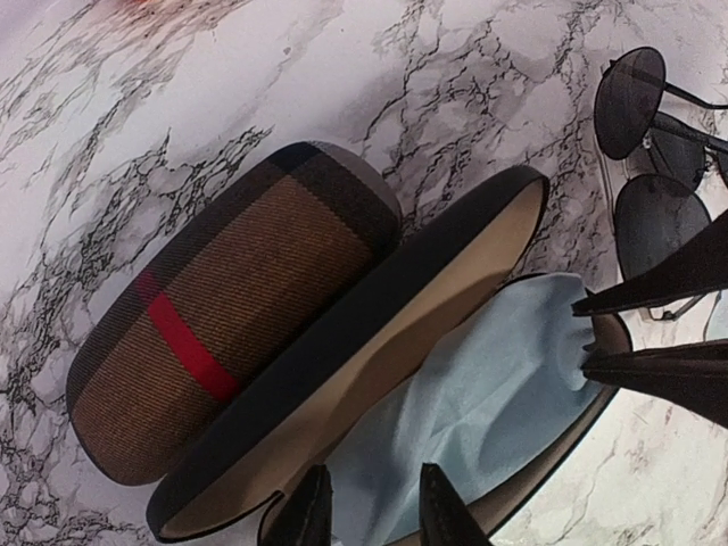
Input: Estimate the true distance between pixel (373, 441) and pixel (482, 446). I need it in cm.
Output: The real-world distance between pixel (373, 441) and pixel (482, 446) is approximately 3.6 cm.
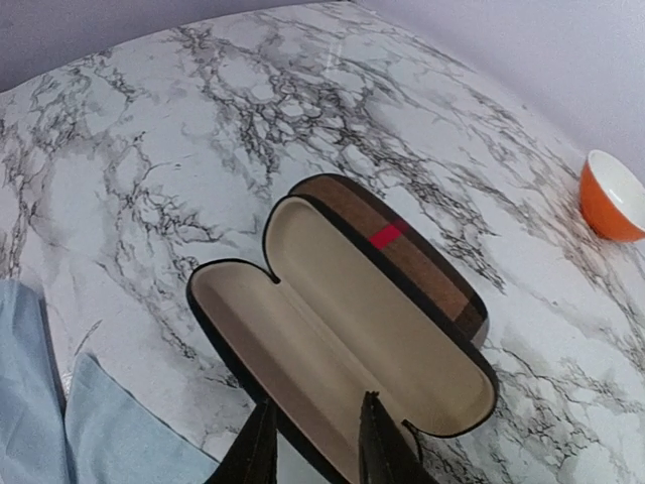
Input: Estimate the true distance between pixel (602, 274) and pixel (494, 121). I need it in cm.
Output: The real-world distance between pixel (602, 274) and pixel (494, 121) is approximately 22.8 cm.
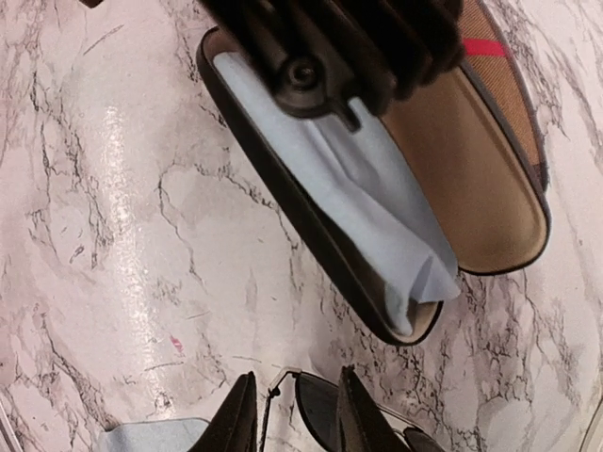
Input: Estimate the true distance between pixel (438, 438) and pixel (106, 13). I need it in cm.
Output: The real-world distance between pixel (438, 438) and pixel (106, 13) is approximately 33.3 cm.
